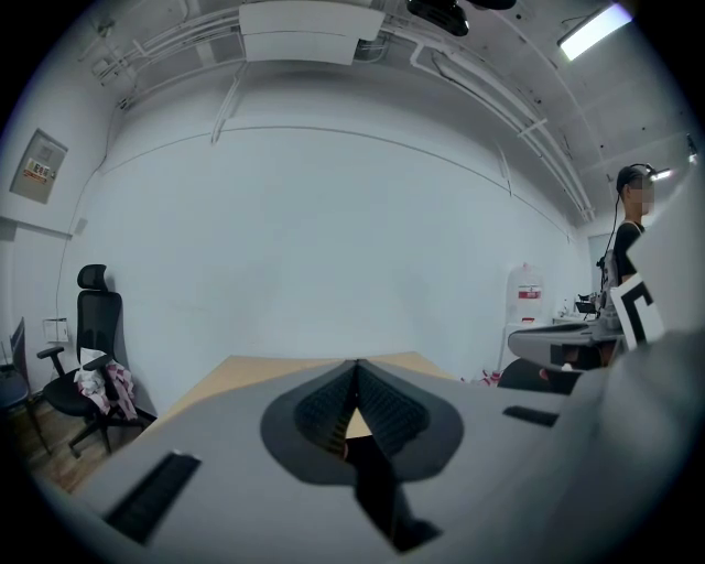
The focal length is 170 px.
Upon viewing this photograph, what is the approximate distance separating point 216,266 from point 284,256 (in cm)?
36.8

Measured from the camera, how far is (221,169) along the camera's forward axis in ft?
2.288

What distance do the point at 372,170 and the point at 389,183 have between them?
12.9 centimetres

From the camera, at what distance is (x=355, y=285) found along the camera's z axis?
854 mm

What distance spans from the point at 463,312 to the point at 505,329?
62.4cm

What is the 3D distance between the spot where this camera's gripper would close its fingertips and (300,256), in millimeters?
760

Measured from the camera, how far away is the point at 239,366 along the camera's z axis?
1.954ft

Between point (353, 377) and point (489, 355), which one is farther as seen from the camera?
point (489, 355)

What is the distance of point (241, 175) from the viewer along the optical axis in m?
0.727

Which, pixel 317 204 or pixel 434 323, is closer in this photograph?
pixel 317 204

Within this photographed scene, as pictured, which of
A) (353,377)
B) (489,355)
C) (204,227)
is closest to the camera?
(353,377)

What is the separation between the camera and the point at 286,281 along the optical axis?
0.780m

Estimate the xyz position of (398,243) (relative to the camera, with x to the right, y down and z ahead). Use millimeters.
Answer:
(255, -211, 917)

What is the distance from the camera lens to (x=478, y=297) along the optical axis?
1.057 meters

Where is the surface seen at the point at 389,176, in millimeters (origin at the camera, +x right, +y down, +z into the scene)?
(222, -645, 918)

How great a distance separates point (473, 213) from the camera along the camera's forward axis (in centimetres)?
107.4

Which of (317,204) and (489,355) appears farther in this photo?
(489,355)

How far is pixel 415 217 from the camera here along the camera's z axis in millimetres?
949

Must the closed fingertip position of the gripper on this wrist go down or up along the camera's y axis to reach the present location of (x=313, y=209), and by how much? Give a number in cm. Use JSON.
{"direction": "up", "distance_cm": 42.5}

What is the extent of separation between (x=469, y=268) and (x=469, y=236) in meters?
0.240

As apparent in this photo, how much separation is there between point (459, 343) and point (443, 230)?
776mm

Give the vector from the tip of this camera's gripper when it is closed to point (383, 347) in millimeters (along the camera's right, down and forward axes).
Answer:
(159, 315, 759)

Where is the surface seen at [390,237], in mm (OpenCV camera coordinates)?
(208, -245, 906)

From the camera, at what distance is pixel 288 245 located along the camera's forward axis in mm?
785

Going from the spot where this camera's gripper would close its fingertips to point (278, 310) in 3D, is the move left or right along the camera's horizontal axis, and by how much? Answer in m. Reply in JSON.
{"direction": "left", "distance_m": 0.377}

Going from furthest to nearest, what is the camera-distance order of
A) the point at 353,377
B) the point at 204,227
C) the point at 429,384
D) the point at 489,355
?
the point at 489,355 → the point at 204,227 → the point at 353,377 → the point at 429,384

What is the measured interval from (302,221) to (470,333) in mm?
1319
